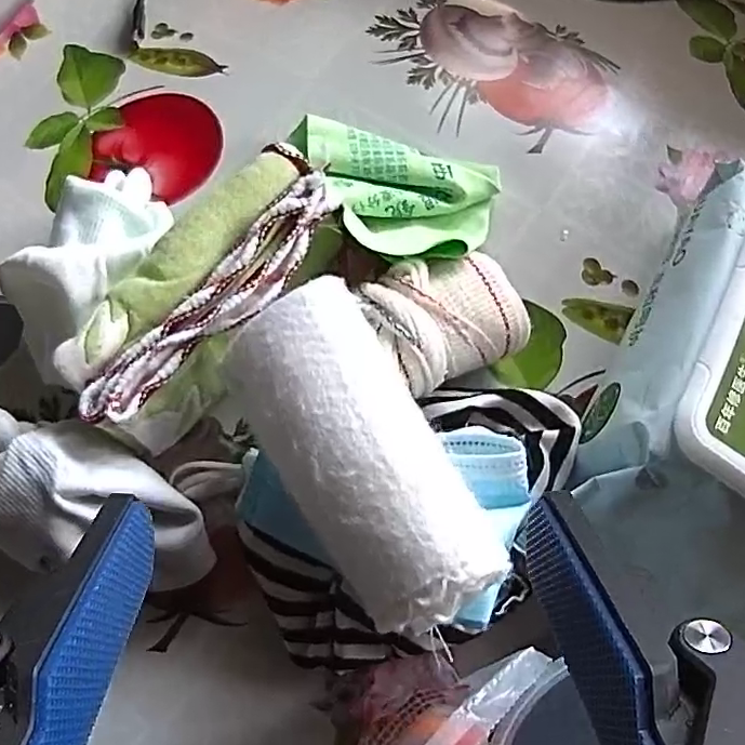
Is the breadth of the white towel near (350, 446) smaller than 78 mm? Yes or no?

Yes.

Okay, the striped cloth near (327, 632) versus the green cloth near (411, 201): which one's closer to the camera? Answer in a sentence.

The striped cloth is closer.

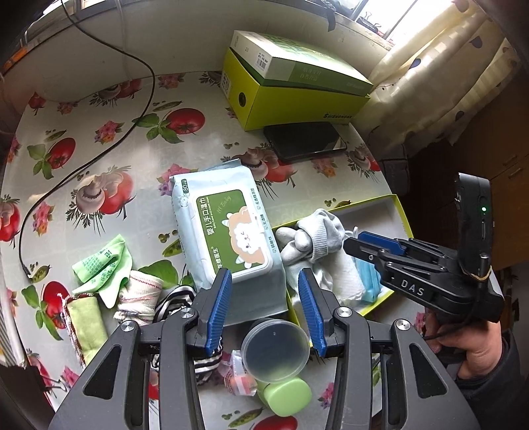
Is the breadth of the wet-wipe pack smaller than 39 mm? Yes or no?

No.

